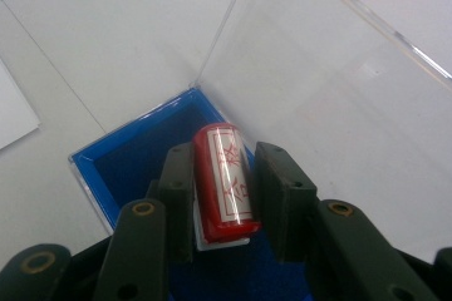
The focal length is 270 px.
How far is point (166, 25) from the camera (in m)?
0.207
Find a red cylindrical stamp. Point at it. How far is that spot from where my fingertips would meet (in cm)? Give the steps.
Where the fingertips would meet: pixel (222, 166), depth ≈ 11.2 cm
Red cylindrical stamp: pixel (221, 162), depth ≈ 9.3 cm
Ahead = object depth - fingertip depth = 9.3 - 11.2 = -1.9 cm
Right of the fingertips ≈ -0.2 cm
Down from the fingertips ≈ -0.2 cm
Total distance = sqrt(ahead^2 + right^2 + down^2) = sqrt((-1.9)^2 + (-0.2)^2 + (-0.2)^2) = 1.9 cm
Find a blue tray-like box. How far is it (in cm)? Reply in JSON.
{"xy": [236, 272], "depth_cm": 12.9}
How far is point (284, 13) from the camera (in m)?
0.217
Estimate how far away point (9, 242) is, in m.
0.144
